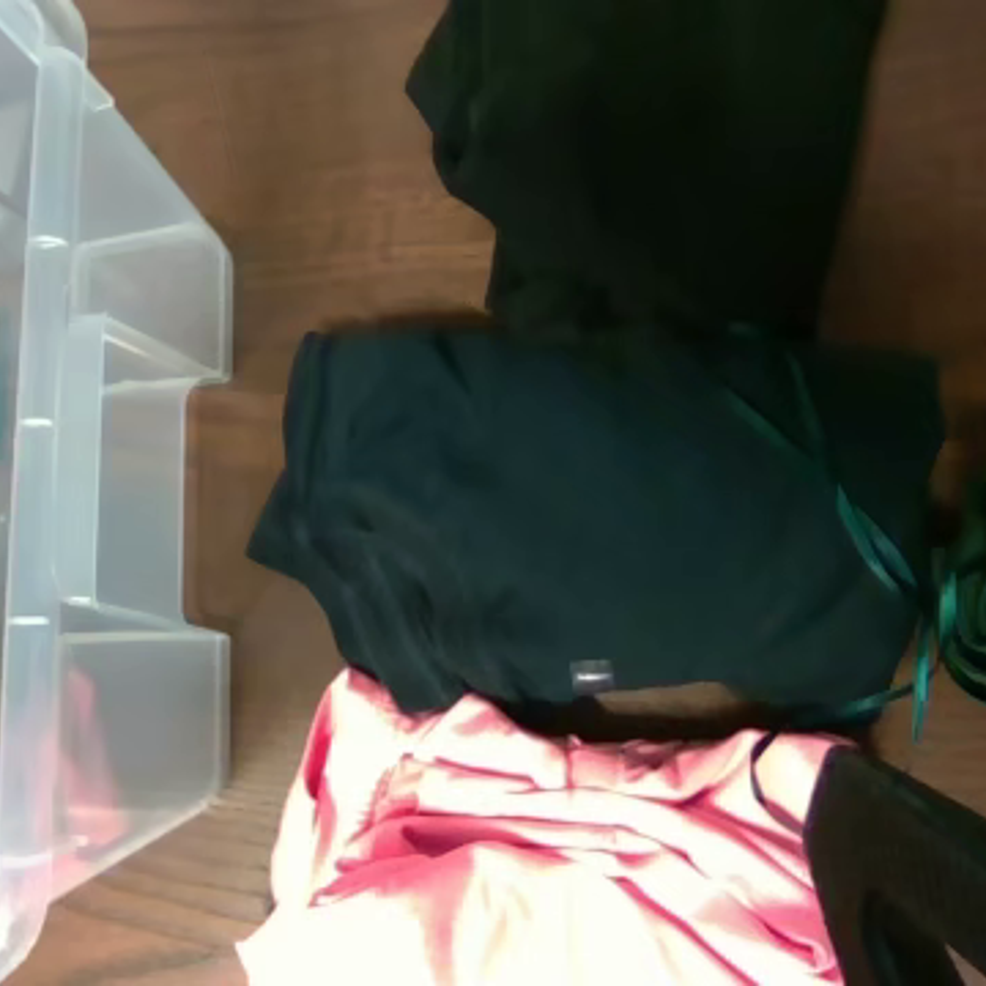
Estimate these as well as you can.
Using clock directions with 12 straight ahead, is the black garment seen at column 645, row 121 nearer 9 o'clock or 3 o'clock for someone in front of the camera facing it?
9 o'clock
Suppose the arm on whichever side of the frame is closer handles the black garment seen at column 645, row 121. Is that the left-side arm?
No
